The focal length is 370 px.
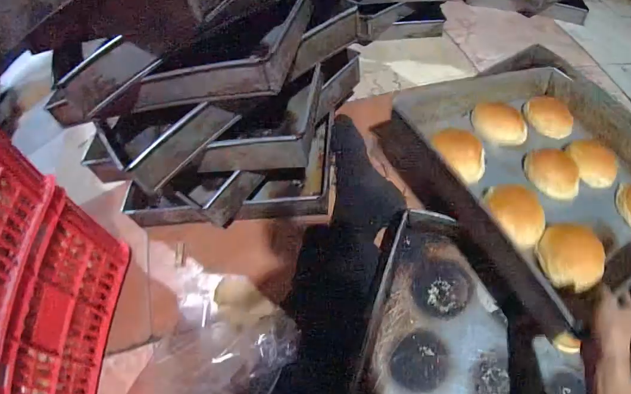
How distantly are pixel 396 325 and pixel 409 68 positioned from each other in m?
0.610

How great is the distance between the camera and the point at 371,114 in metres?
0.758

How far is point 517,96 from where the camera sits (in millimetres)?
608

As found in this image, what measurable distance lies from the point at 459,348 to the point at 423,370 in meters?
0.062

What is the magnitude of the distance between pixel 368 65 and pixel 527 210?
21.62 inches

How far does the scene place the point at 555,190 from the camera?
48.0 cm

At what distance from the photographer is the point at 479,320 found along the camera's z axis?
476 millimetres

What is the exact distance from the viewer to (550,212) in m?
0.467

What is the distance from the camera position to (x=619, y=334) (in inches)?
9.64

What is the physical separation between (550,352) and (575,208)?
0.744 ft

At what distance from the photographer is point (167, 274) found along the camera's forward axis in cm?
62.7

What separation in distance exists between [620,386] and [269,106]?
596 mm

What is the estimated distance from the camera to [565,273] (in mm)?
387

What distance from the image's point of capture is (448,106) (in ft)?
1.943

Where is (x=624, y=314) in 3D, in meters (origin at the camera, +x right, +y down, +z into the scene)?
(0.309, 0.108, 0.264)

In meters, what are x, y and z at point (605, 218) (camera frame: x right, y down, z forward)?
(0.450, 0.015, 0.452)

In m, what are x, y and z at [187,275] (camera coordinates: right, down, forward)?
(-0.229, 0.128, 0.617)
